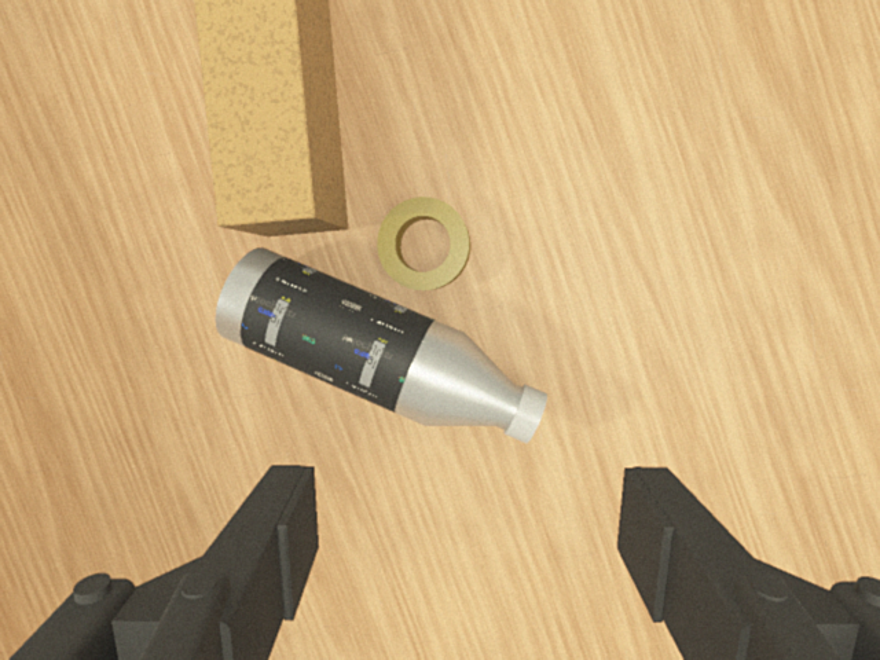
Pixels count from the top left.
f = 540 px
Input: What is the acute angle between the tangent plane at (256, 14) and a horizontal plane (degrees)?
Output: 0 deg
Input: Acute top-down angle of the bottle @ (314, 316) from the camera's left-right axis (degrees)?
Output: 22 deg
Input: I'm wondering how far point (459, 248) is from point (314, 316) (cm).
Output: 9.0 cm
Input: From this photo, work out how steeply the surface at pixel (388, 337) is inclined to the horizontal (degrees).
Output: 28 deg
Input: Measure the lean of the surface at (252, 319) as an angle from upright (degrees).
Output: 77 deg
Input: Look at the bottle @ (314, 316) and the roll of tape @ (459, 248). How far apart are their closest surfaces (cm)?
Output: 1.1 cm
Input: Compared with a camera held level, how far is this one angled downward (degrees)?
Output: 82 deg
